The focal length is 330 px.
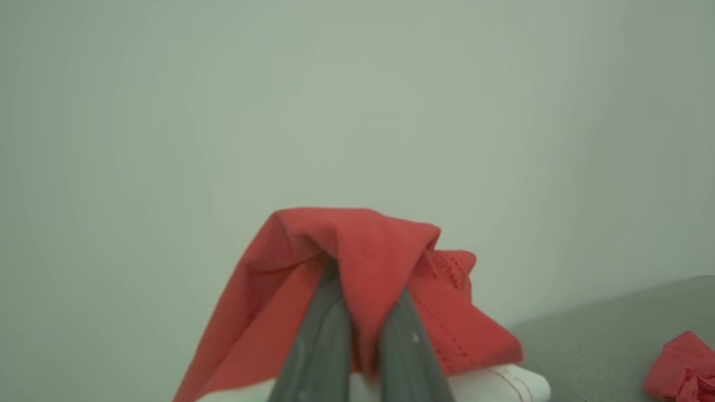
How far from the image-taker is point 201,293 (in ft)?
1.460

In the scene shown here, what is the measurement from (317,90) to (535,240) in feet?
1.785

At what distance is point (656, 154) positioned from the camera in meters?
0.778

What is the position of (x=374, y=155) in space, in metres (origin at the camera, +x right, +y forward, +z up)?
(0.027, 0.509, 0.071)

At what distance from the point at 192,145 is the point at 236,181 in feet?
0.223

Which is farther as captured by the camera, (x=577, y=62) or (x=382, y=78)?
(x=577, y=62)

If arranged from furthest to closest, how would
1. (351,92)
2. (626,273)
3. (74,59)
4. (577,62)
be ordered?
(626,273) → (577,62) → (351,92) → (74,59)

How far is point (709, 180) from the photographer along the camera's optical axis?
91.9 centimetres

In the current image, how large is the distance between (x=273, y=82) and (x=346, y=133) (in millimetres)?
123

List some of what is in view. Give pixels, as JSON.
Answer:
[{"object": "red fabric", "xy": [359, 255]}]

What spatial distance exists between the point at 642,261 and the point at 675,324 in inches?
11.10

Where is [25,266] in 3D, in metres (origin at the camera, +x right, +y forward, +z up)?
(-0.391, 0.360, -0.076)

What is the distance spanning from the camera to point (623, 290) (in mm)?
843

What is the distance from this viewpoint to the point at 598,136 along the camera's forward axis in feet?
2.257

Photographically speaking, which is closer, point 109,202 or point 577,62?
point 109,202

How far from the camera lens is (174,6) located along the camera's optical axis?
14.55 inches

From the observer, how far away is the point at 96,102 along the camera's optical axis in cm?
36.0

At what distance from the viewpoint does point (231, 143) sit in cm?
42.6
